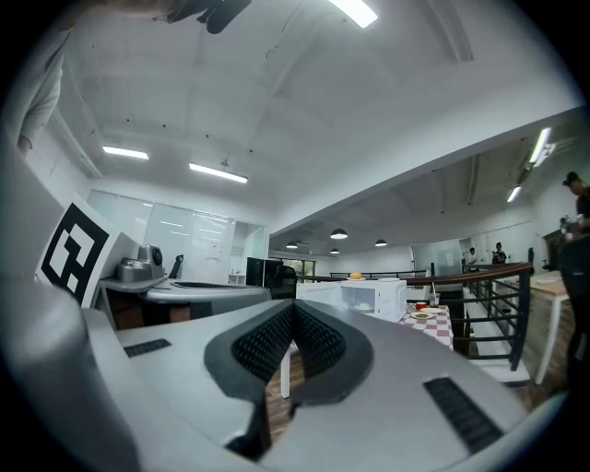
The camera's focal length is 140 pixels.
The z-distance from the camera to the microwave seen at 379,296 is 0.7 m.
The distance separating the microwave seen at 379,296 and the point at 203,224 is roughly 3.9 m.
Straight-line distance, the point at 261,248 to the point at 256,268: 2.0 m.
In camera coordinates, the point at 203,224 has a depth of 3.2 m.
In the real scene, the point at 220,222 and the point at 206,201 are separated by 0.7 m, point to point.
